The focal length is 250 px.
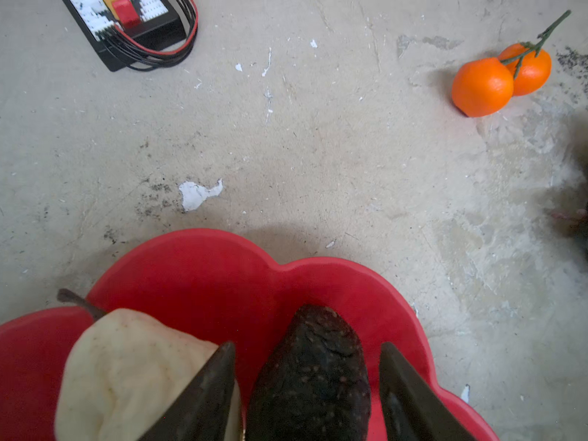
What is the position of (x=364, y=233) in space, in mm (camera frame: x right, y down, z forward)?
(52, 9, 179)

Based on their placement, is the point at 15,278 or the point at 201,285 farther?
the point at 15,278

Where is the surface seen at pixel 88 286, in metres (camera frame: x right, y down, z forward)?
(-0.128, 0.039, 0.163)

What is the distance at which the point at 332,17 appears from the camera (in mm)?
234

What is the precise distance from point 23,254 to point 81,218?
1.43 inches

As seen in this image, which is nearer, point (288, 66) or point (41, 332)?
point (41, 332)

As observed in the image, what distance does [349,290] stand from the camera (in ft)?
0.41

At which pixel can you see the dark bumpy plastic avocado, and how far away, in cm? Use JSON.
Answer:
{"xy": [315, 375], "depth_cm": 10.4}

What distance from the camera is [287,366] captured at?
107mm

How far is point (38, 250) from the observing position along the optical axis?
0.17 metres

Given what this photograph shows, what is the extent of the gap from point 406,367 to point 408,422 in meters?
0.01

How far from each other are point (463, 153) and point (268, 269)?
19.0 cm

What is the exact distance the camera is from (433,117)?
8.22 inches

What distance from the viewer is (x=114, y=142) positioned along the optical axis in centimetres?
18.9

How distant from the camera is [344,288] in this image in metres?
0.12

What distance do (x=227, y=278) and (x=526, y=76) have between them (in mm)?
276

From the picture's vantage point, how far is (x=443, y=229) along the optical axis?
18.2 centimetres

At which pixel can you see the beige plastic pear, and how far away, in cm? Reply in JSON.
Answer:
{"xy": [127, 366], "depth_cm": 9.5}

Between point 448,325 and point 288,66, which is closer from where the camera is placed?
point 448,325
